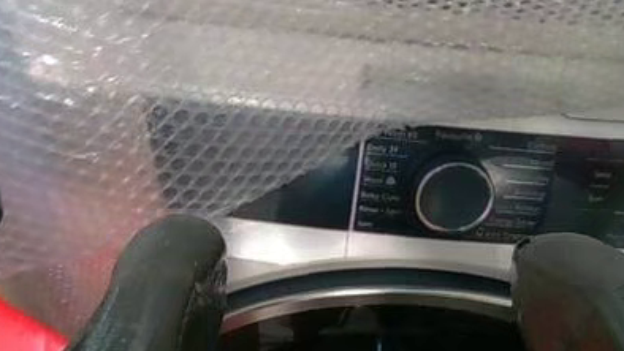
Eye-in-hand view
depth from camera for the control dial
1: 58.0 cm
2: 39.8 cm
2

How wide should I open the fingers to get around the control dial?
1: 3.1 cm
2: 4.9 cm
2

